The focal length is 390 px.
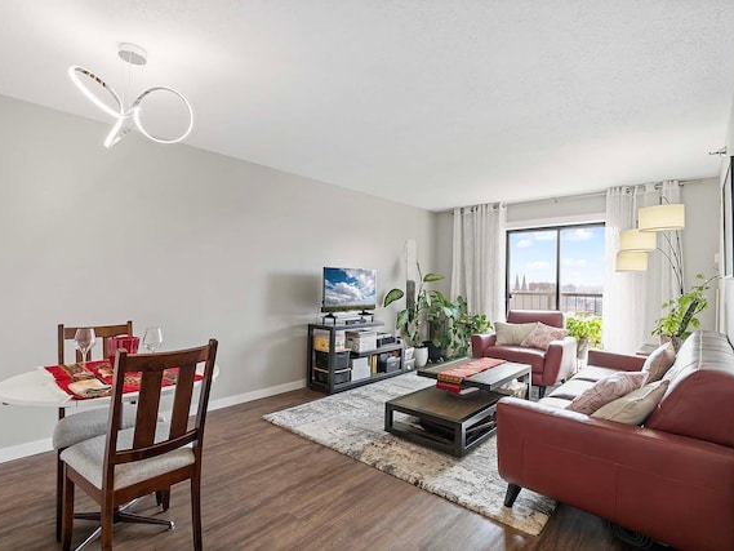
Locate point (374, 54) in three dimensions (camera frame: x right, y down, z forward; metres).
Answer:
(0.04, -1.17, 2.10)

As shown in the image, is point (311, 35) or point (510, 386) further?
point (510, 386)

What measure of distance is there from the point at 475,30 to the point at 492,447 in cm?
273

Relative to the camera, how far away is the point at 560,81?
94.6 inches

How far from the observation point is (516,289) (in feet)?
20.7

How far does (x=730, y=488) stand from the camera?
1.57m

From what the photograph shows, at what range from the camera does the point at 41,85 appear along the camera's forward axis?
8.09 feet

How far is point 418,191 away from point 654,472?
4.12 metres

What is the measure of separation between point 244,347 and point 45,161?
2.24 meters

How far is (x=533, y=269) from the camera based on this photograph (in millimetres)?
6137

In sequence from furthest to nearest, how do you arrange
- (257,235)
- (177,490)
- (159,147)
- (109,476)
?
(257,235) → (159,147) → (177,490) → (109,476)

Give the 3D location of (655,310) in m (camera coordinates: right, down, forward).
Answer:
(3.40, 0.41, 4.77)

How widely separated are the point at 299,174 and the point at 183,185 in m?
1.35

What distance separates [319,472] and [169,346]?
1.79m

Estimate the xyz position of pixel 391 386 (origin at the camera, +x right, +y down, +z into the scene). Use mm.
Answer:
(283, 1300, 4634)

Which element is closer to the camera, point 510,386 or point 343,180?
point 510,386

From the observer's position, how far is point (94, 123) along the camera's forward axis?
119 inches

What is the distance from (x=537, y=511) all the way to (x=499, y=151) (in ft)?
9.39

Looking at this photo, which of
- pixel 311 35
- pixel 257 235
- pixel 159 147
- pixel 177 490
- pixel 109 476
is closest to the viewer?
pixel 109 476

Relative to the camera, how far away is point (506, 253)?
6229 mm

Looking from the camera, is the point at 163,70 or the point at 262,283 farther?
the point at 262,283

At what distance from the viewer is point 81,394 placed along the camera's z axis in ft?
5.04

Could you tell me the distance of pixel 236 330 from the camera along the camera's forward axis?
3.90 metres
